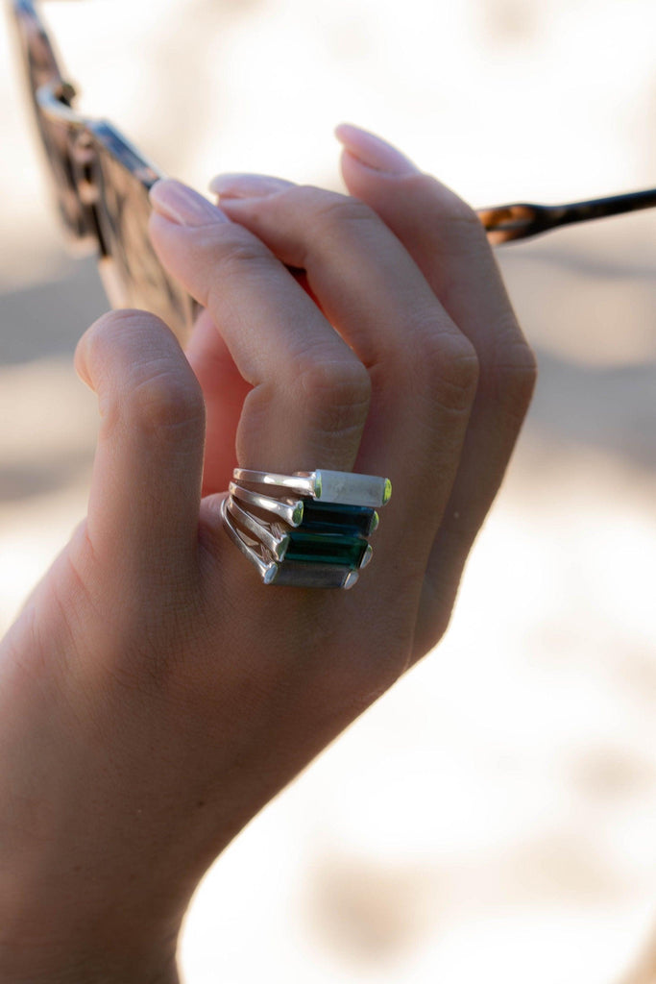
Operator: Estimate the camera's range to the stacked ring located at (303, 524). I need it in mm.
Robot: 272 mm.
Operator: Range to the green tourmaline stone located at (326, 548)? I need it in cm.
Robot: 27.6 cm.
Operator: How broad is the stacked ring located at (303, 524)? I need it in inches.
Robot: 1.0 in.
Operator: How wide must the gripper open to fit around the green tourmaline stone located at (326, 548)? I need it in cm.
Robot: 0.5 cm.
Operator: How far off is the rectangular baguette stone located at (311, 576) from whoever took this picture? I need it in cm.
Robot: 27.9 cm.
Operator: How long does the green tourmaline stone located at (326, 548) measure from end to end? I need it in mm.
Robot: 13 mm.
